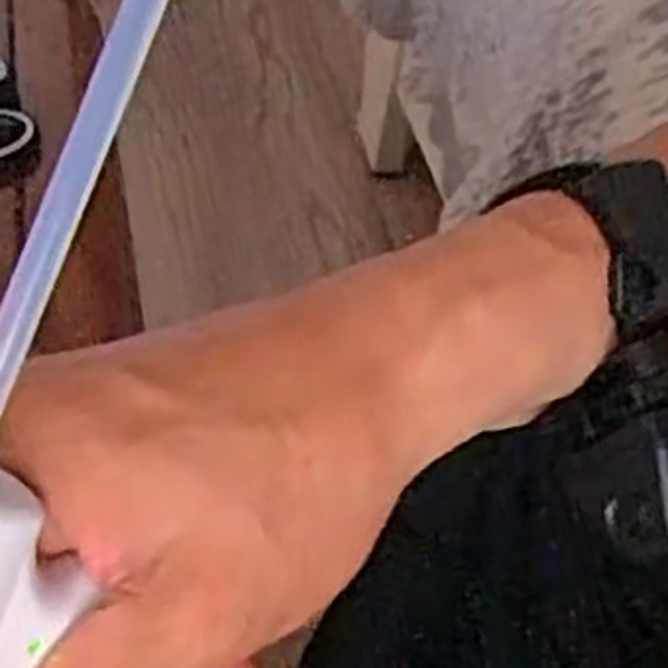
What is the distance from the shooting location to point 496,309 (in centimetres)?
27.7

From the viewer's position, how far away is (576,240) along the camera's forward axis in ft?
0.965

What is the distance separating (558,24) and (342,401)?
555 millimetres

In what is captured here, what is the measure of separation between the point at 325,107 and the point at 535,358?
98.4 centimetres

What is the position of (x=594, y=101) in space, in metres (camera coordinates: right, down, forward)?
(0.144, -0.128, 0.717)

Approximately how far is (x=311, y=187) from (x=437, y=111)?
1.088ft

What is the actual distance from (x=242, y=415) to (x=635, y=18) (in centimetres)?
54.6

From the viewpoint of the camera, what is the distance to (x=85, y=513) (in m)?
0.244

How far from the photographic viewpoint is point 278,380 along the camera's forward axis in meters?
0.258

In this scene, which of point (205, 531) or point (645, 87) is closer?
point (205, 531)

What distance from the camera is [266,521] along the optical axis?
9.81 inches

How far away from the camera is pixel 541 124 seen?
2.417 ft

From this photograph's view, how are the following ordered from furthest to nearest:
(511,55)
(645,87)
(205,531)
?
(511,55)
(645,87)
(205,531)

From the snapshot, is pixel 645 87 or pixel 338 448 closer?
pixel 338 448

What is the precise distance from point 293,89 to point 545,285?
1292 mm

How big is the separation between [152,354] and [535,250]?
3.65 inches

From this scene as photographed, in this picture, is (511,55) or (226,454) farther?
(511,55)

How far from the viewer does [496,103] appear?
85.9 centimetres

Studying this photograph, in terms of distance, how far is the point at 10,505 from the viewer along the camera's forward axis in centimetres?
22.7

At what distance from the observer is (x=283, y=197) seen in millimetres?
1230

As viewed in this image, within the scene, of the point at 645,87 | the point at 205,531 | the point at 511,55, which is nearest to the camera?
the point at 205,531

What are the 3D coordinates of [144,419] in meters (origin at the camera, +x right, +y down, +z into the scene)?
(-0.039, 0.018, 0.248)

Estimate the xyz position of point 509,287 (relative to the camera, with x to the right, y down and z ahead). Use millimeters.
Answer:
(39, -10, 281)
